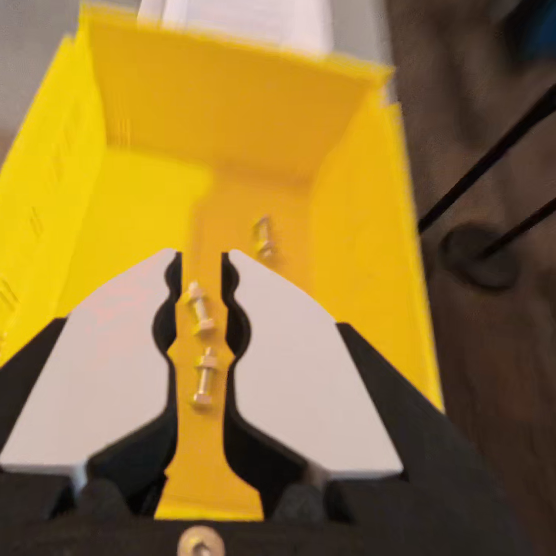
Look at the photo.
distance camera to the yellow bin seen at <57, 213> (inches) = 9
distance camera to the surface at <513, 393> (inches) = 49
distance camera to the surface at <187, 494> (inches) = 9
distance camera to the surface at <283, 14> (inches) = 19
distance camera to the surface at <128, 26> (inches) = 10
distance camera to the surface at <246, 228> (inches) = 13
